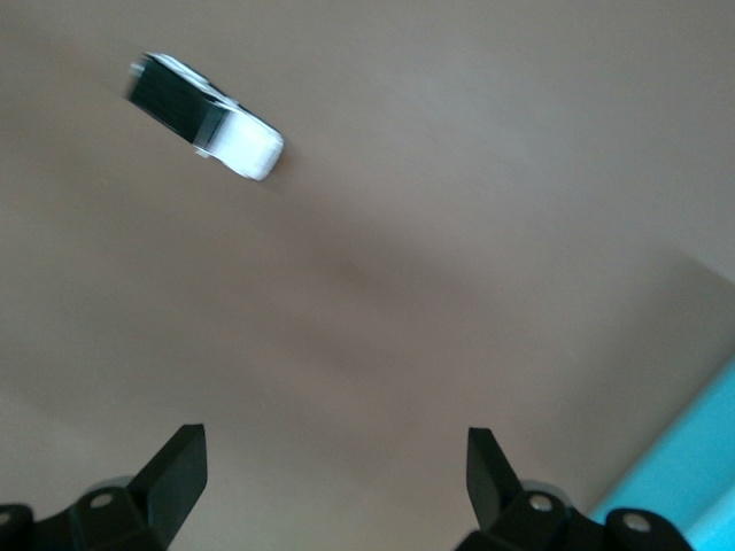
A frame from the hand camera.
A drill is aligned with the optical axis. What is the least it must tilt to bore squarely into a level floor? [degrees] Around 15 deg
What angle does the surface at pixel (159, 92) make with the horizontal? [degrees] Around 3 deg
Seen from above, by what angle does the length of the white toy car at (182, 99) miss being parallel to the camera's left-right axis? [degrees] Around 35 deg
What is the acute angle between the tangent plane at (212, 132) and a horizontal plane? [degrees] Around 33 deg
